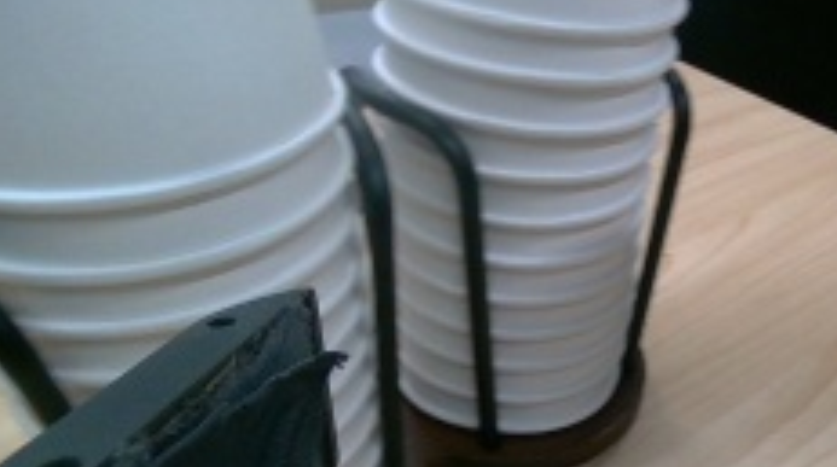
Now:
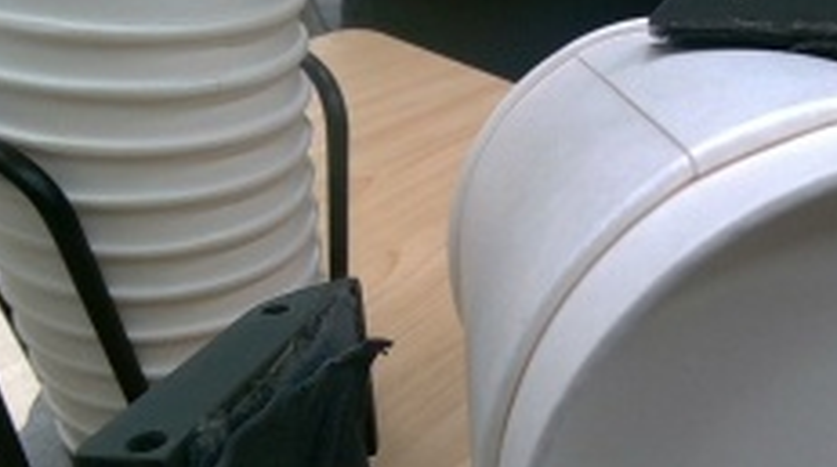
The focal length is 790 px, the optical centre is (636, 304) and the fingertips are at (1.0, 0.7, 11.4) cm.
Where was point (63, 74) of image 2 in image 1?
[495, 60]
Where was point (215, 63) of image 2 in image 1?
[610, 62]
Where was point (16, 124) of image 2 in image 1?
[448, 101]
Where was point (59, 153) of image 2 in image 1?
[477, 129]
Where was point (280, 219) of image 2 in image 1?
[623, 209]
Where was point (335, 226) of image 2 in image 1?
[658, 222]
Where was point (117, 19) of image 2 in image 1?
[546, 16]
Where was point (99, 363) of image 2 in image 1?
[461, 320]
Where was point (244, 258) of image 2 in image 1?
[588, 241]
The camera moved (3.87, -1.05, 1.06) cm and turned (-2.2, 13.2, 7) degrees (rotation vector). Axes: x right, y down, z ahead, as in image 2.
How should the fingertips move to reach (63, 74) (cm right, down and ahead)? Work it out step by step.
In image 1: (495, 60)
Lens distortion: small
Corrected for the turn = (495, 60) rotated by (2.2, -13.2, -7) degrees = (258, 39)
Parallax in x = 258 - 63 = 195 px
Pixels from centre = 258 - 636 = -378 px
Depth = (focal length * move right - pixels from centre * move ahead) / parallax = (790 * 3.87 - (-378) * 1.06) / 195 = (3057.3 - (-400.68)) / 195 = 3457.98 / 195 = 17.7 cm
Right of the camera ≈ -13.0 cm
Down from the camera ≈ -5.2 cm
From the fingertips = (right, down, depth) - fingertips = (-13.0, -5.2, 17.7) - (1.0, 0.7, 11.4) = (-14.0, -5.9, 6.3) cm
Between the fingers? no
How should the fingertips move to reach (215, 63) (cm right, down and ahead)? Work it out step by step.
In image 1: (610, 62)
Lens distortion: small
Corrected for the turn = (610, 62) rotated by (2.2, -13.2, -7) degrees = (388, 35)
Parallax in x = 388 - 215 = 173 px
Pixels from centre = 388 - 636 = -248 px
Depth = (focal length * move right - pixels from centre * move ahead) / parallax = (790 * 3.87 - (-248) * 1.06) / 173 = (3057.3 - (-262.88)) / 173 = 3320.18 / 173 = 19.2 cm
Right of the camera = (x - centre x) * depth / focal length = (215 - 636) * 19.2 / 790 = -10.2 cm
Down from the camera = (y - centre y) * depth / focal length = (63 - 304) * 19.2 / 790 = -5.9 cm
From the fingertips = (right, down, depth) - fingertips = (-10.2, -5.9, 19.2) - (1.0, 0.7, 11.4) = (-11.2, -6.6, 7.8) cm
Between the fingers? no
